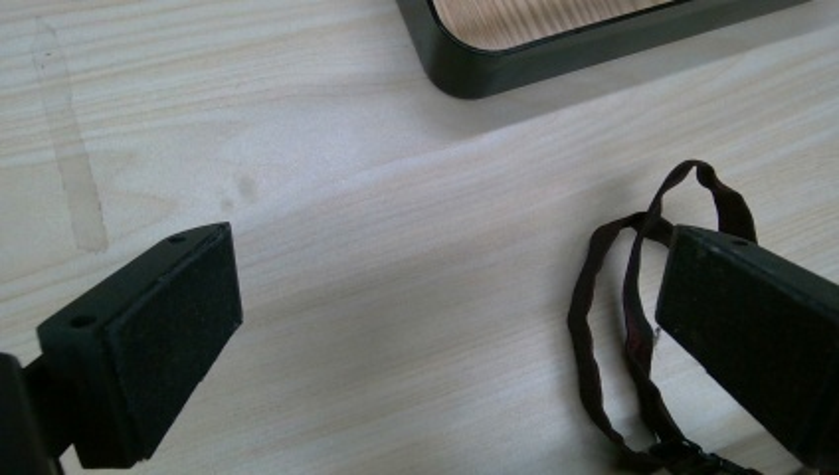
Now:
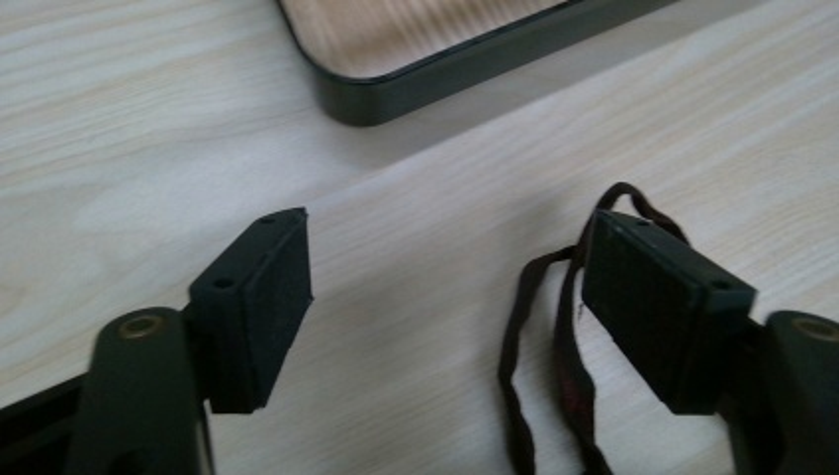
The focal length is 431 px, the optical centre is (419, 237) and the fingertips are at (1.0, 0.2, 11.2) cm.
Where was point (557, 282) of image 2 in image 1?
[624, 246]
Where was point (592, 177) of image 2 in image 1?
[657, 162]
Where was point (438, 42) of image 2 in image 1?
[536, 32]
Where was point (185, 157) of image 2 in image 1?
[314, 108]
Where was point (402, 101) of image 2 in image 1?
[501, 81]
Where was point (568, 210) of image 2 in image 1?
[636, 187]
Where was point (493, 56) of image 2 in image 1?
[580, 50]
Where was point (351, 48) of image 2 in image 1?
[465, 31]
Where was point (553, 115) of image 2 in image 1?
[625, 107]
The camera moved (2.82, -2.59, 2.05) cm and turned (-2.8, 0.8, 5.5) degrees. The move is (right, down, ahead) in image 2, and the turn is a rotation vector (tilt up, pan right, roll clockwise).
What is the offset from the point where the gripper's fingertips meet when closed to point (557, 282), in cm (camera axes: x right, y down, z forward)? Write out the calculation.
In image 1: (624, 246)
Lens distortion: small
Corrected for the turn = (624, 246) rotated by (2.8, -0.8, -5.5) degrees = (616, 206)
Shift in y = 206 − 282 = -76 px
Pixels from centre = 206 − 237 = -31 px
Depth = (focal length × move down − pixels from centre × move ahead) / shift = (431 × (-2.59) − (-31) × 2.05) / (-76) = (-1116.29 − (-63.55)) / (-76) = -1052.74 / (-76) = 13.9 cm
Right of the camera = (x − centre x) × depth / focal length = (557 − 419) × 13.9 / 431 = 4.5 cm
Down from the camera = (y − centre y) × depth / focal length = (282 − 237) × 13.9 / 431 = 1.5 cm
Offset = (right, down, depth) − fingertips = (4.5, 1.5, 13.9) − (1.0, 0.2, 11.2) = (3.5, 1.3, 2.7) cm
Between the fingers? no
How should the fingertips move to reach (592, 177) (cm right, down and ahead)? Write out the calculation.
In image 1: (657, 162)
Lens distortion: small
Corrected for the turn = (657, 162) rotated by (2.8, -0.8, -5.5) degrees = (642, 118)
Shift in y = 118 − 177 = -59 px
Pixels from centre = 118 − 237 = -119 px
Depth = (focal length × move down − pixels from centre × move ahead) / shift = (431 × (-2.59) − (-119) × 2.05) / (-59) = (-1116.29 − (-243.95)) / (-59) = -872.34 / (-59) = 14.8 cm
Right of the camera = (x − centre x) × depth / focal length = (592 − 419) × 14.8 / 431 = 5.9 cm
Down from the camera = (y − centre y) × depth / focal length = (177 − 237) × 14.8 / 431 = -2.1 cm
Offset = (right, down, depth) − fingertips = (5.9, -2.1, 14.8) − (1.0, 0.2, 11.2) = (4.9, -2.3, 3.6) cm
Between the fingers? no
